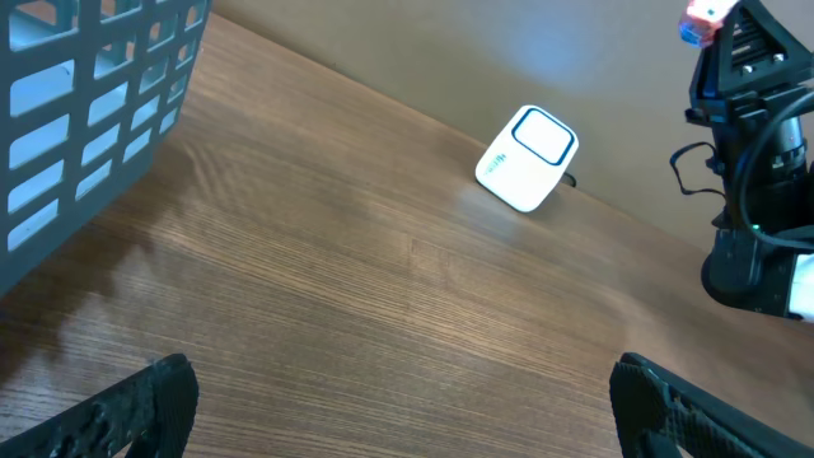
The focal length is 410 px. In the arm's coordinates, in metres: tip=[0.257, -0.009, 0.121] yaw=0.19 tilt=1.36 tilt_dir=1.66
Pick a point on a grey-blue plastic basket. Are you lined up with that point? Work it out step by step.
Grey-blue plastic basket: at (97, 55)
Where the gripper would land if it went straight down: below the picture
Gap right in the picture: about -0.119 m
Gap up in the picture: about 0.104 m
Picture right, in the arm's axes = (cos(yaw), sin(yaw)) = (cos(0.19), sin(0.19)) = (0.982, 0.189)
Picture up, in the arm's axes = (-sin(yaw), cos(yaw)) = (-0.189, 0.982)
Move = gap right * picture right + gap up * picture up = -0.119 * (0.982, 0.189) + 0.104 * (-0.189, 0.982) = (-0.137, 0.080) m
Goal = tip + move = (0.257, -0.009) + (-0.137, 0.080) = (0.120, 0.071) m
Length of the move = sqrt((-0.137)^2 + 0.080^2) = 0.159 m
Lined up (within 0.02 m)? 0.159 >= 0.02, so no
